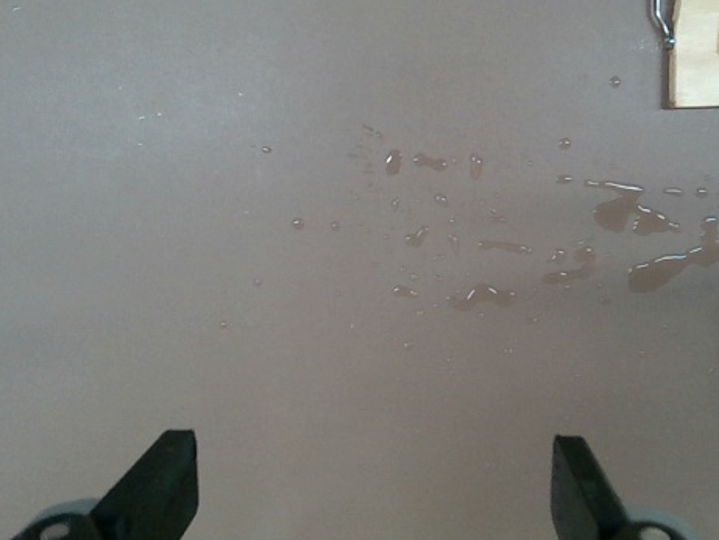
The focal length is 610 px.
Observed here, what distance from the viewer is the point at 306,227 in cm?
62.1

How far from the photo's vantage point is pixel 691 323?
0.626 metres

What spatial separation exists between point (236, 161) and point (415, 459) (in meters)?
0.371

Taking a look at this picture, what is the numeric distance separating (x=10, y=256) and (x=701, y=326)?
0.726m

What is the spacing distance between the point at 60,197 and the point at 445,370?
1.411ft

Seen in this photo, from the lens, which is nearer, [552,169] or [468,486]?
[552,169]

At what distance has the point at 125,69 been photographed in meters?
0.595

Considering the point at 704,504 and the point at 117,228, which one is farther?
the point at 704,504

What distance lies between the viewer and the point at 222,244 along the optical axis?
0.629 metres

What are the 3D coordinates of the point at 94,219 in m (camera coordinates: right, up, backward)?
(-0.265, 0.052, -0.628)

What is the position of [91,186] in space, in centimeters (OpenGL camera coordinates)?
(-26.5, 8.4, -62.1)

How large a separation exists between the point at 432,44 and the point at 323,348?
0.329 meters

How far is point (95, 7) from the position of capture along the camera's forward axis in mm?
583

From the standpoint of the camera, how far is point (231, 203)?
61.9cm

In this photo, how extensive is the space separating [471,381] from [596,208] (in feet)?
0.741

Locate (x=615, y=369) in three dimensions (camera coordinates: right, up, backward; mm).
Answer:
(279, -108, -640)

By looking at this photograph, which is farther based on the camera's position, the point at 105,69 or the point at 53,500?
the point at 53,500

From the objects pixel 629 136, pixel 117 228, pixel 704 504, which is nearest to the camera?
pixel 629 136

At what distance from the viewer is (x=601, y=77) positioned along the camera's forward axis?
575 mm

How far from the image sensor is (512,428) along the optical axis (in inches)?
25.98

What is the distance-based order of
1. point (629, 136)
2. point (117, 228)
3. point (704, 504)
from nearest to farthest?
point (629, 136) → point (117, 228) → point (704, 504)

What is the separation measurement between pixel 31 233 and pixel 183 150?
0.577 feet

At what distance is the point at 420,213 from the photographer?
61.3 centimetres
